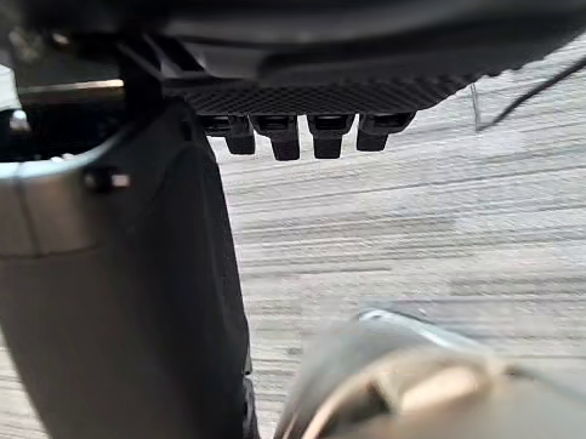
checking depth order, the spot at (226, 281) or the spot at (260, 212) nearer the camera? Comparing the spot at (226, 281) and the spot at (260, 212), the smaller distance from the camera belongs to the spot at (226, 281).
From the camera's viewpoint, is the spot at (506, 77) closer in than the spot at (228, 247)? No
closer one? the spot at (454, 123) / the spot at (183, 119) Weighing the spot at (454, 123) against the spot at (183, 119) for camera distance, the nearer is the spot at (183, 119).
